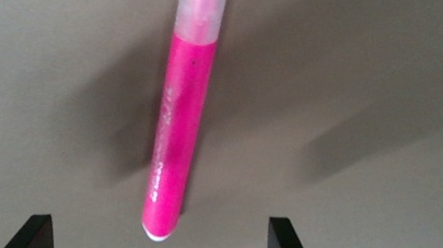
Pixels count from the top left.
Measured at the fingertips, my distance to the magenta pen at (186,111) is 48 millimeters.
